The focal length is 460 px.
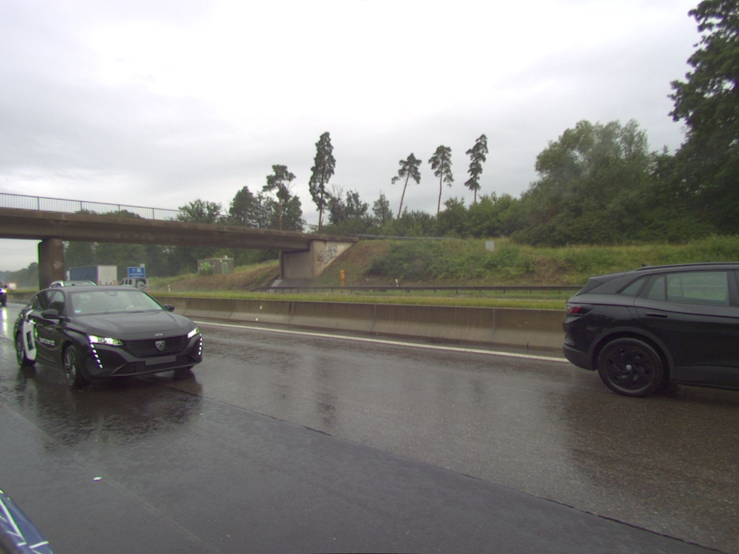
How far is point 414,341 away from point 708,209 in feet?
131

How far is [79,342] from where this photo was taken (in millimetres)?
6503

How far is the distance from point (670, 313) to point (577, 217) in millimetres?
41490

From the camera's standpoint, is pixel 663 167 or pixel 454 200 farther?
pixel 454 200

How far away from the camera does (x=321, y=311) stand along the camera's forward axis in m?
14.0

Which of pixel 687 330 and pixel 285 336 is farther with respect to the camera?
pixel 285 336

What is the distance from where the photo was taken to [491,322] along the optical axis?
10.4 metres

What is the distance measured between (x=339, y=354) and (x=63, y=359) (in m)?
7.70

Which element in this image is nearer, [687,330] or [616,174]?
[687,330]

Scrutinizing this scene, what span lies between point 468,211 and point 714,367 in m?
67.8

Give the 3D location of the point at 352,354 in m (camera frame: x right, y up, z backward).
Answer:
(-0.50, -2.16, -13.19)

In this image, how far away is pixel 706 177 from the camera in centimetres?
4287

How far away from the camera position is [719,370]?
5093 mm

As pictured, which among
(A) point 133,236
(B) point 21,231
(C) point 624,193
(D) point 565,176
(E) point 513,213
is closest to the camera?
(B) point 21,231

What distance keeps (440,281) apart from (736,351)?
37.0 m

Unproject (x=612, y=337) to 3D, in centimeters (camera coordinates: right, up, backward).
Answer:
(305, -74, -581)

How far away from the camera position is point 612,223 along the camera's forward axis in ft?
136

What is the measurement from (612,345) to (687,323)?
0.84m

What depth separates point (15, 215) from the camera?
31.1m

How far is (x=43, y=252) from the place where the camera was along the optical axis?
116 ft

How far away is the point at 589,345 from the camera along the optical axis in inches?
232

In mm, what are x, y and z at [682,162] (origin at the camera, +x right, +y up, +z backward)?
(26670, 9521, -39418)

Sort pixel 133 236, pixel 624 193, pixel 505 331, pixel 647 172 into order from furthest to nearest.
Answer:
pixel 647 172, pixel 624 193, pixel 133 236, pixel 505 331
